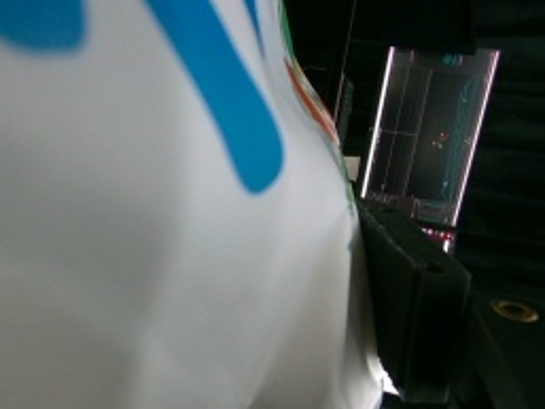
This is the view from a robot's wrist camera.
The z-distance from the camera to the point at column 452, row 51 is 169.9 cm.
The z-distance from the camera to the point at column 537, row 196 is 232.3 cm.
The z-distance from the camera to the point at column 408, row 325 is 8.5 cm.
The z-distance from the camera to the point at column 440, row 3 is 166.0 cm.
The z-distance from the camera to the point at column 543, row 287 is 242.8 cm.
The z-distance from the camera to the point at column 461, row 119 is 186.0 cm.
